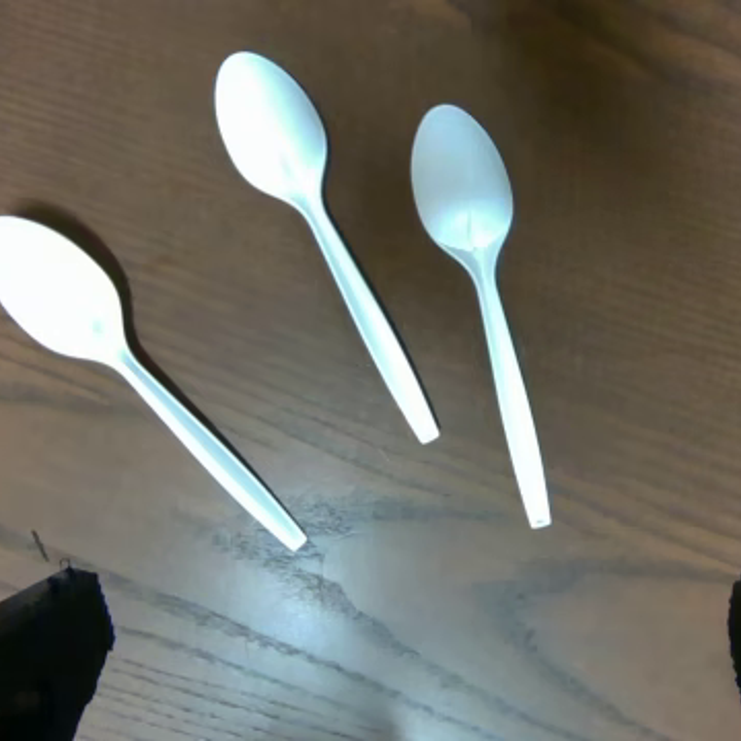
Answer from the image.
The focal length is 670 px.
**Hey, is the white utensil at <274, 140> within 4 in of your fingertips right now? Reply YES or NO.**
NO.

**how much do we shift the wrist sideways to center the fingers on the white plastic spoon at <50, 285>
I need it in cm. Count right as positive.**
-13.8

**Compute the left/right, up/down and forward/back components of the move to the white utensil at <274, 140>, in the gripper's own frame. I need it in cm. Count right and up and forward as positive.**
-5.2, 3.9, 19.8

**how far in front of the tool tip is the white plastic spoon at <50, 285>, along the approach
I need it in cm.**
17.3

